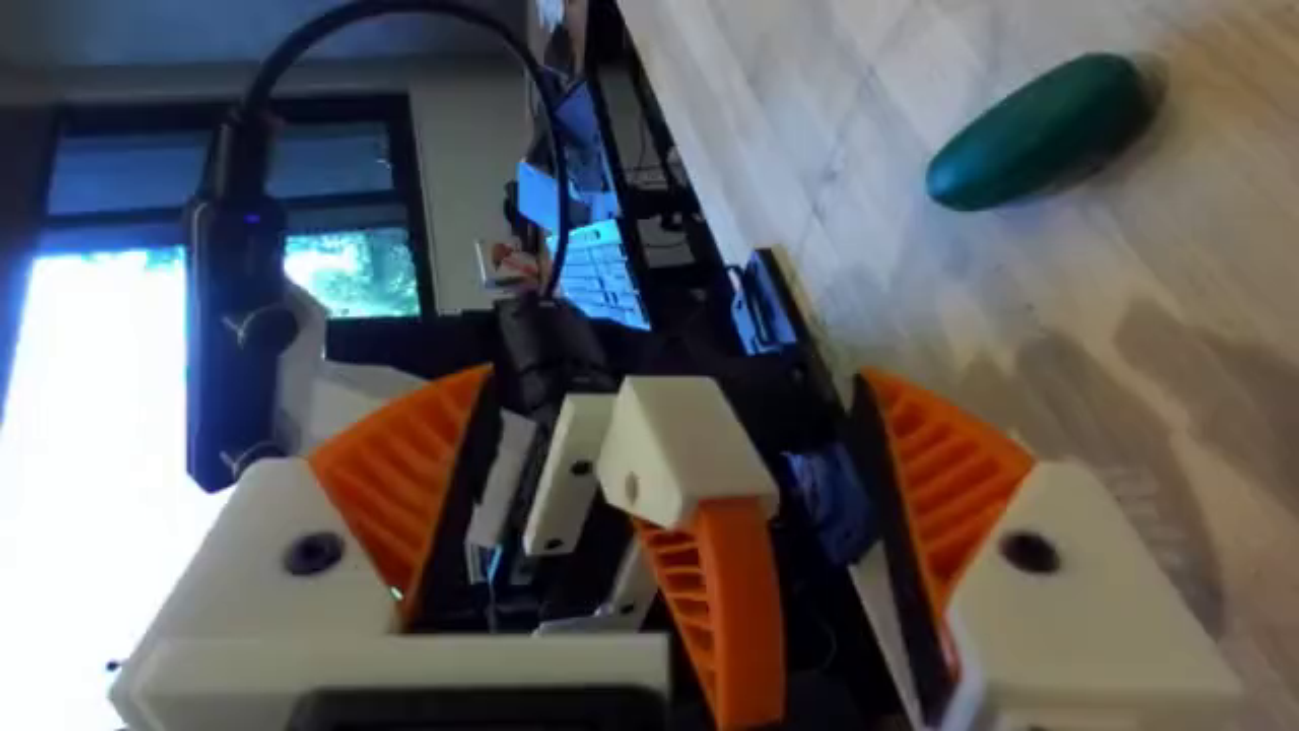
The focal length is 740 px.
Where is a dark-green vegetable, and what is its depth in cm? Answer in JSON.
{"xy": [1040, 133], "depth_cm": 23.5}
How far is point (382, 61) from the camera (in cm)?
419.1
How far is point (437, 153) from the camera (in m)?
4.079
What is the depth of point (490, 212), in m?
4.028
